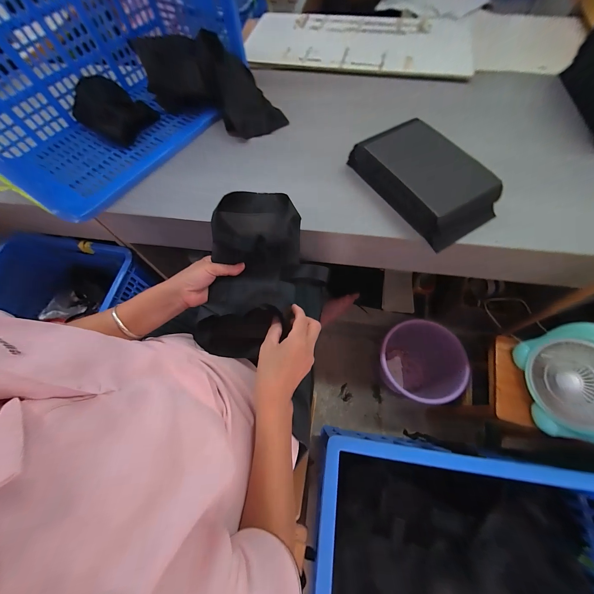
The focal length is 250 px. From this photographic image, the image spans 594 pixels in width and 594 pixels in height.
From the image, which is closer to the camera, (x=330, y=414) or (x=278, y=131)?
(x=278, y=131)

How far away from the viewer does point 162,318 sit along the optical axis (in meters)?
0.403

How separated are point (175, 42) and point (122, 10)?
19.2cm

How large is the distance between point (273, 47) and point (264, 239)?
0.843 m

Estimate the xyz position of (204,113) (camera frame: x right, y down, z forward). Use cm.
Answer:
(-23.4, -46.5, 63.8)

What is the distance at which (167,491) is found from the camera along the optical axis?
0.179 metres

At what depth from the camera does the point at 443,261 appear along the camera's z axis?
1.774 feet

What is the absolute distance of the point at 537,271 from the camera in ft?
1.707

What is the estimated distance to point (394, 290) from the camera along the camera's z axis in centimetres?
96.6

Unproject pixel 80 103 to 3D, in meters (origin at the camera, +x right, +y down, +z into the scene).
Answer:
(-0.551, -0.493, 0.642)

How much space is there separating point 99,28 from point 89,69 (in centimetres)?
9.6

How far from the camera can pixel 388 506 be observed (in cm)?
57.8

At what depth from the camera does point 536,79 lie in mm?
664

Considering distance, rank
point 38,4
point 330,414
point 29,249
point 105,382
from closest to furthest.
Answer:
point 105,382, point 38,4, point 29,249, point 330,414

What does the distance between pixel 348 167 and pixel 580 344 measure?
24.76 inches

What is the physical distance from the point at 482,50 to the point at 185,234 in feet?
3.709

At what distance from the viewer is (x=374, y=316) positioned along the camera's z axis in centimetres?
97.3

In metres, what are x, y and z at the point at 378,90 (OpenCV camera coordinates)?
(0.237, -0.596, 0.727)

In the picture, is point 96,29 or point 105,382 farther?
point 96,29

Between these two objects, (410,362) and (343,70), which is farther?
(410,362)

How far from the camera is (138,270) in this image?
73.1 cm

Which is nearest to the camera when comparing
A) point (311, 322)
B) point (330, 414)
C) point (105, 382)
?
point (105, 382)

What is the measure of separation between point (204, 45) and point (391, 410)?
1301mm
